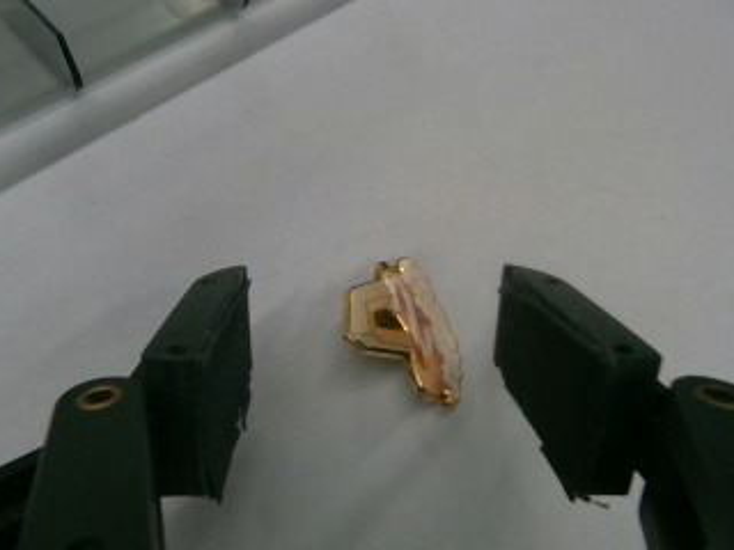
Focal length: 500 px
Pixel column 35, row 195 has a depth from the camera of 124 mm.
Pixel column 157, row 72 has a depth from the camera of 149 mm.
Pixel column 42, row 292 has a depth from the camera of 113 mm.
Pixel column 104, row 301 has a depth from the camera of 115 mm.
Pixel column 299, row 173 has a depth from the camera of 142 mm.
